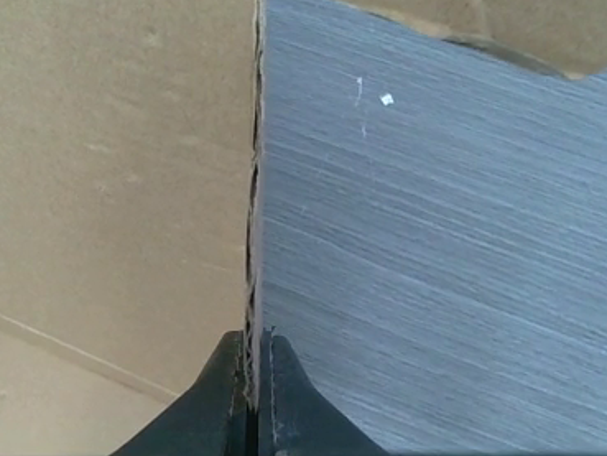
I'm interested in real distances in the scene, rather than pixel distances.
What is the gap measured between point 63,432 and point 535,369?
0.796 ft

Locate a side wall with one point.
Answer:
[73,144]

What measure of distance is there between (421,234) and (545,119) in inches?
3.94

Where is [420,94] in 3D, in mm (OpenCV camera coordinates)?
(67, -76, 382)

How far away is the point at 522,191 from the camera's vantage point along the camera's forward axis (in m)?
0.365

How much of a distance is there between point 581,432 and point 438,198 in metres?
0.140

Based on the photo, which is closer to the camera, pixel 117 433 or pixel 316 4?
pixel 117 433

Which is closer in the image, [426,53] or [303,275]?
[303,275]

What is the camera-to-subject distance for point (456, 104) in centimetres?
38.0

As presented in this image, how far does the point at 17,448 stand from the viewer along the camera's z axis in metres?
0.311

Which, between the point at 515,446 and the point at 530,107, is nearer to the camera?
the point at 515,446

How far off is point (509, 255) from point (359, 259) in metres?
0.080

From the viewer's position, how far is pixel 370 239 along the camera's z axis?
35.4 cm

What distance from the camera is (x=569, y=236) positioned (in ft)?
1.172

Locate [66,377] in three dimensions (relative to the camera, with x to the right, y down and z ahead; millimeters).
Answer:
(-122, 77, 322)

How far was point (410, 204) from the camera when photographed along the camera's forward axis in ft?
1.184

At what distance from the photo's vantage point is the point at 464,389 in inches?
13.03

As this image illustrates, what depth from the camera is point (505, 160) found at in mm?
370
